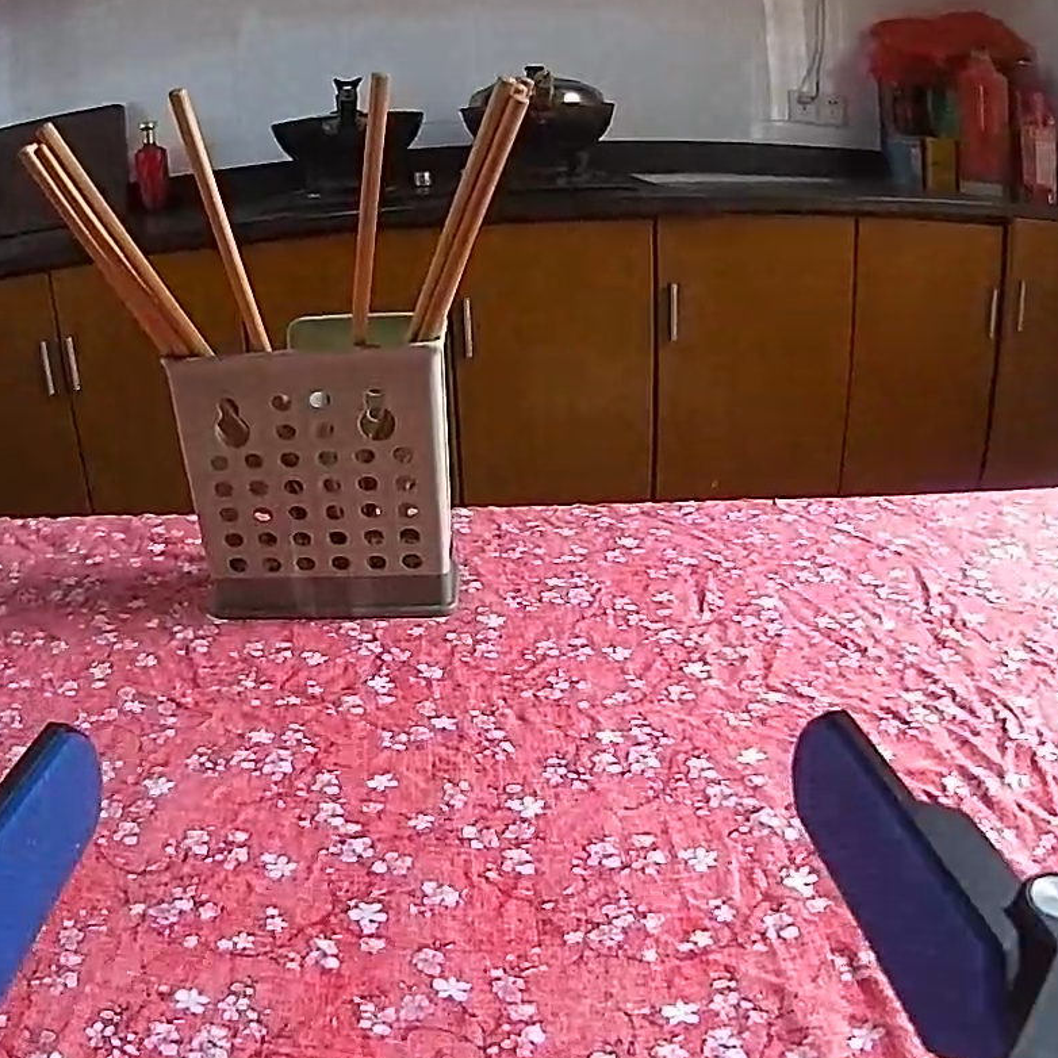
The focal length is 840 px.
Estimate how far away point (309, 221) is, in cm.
137.6
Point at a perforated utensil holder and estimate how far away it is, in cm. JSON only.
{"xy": [318, 457], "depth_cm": 38.3}
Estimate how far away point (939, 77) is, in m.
1.559
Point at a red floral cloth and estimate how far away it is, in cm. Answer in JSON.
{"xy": [447, 1007], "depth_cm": 20.7}
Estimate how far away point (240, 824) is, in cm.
28.1
